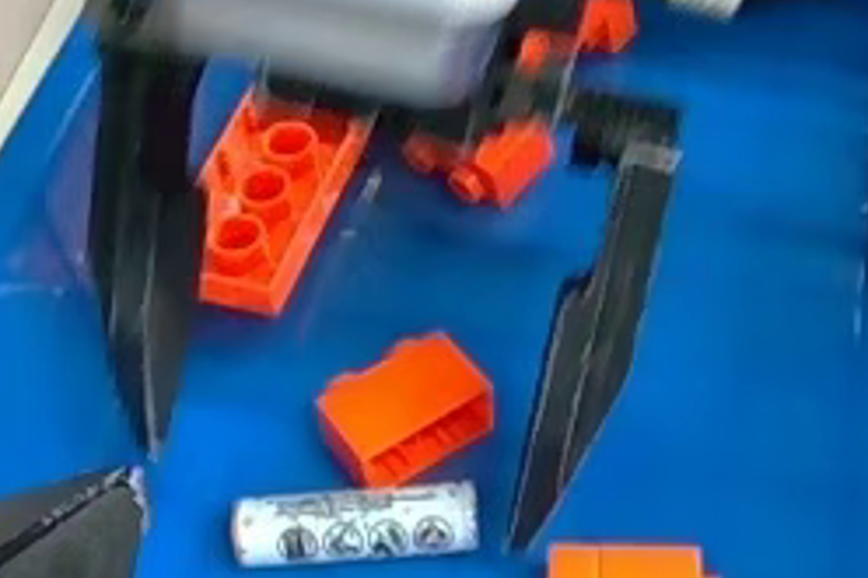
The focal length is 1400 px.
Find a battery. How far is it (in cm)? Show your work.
Pixel: (358, 530)
Endpoints: (233, 535), (477, 516)
Size in pixels = √((477 - 233)² + (535 - 516)²) = 245 px
True size ≈ 4.2 cm
Distance = focal length × true size / size in pixels = 1400 × 4.2 / 245 = 24.0 cm
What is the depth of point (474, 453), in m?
0.261
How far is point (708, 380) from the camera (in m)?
0.271
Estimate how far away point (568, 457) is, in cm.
23.2
